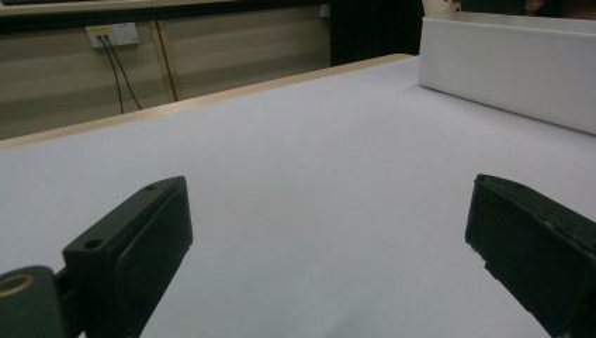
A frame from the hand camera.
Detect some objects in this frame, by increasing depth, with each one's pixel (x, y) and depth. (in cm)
1. white box: [544, 69], 32.5 cm
2. white power socket: [124, 33], 120.5 cm

